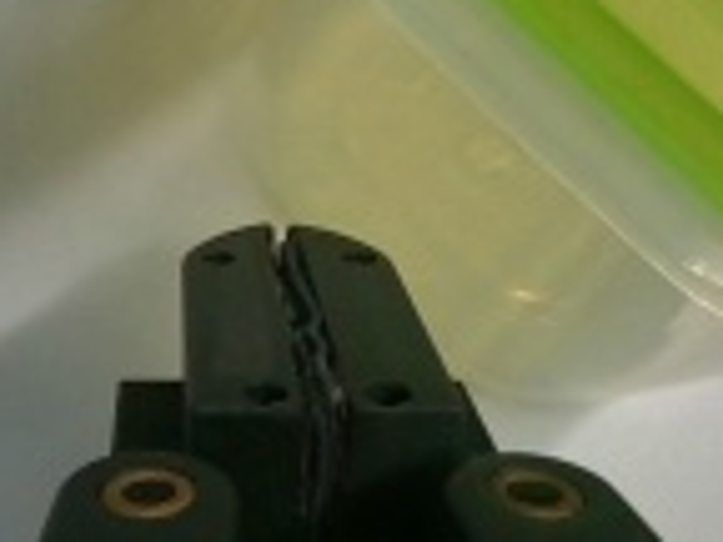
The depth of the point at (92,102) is 14 cm.
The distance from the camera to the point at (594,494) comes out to 8 cm.
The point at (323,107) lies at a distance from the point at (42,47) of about 4 cm.
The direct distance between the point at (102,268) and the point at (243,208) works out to 2 cm.
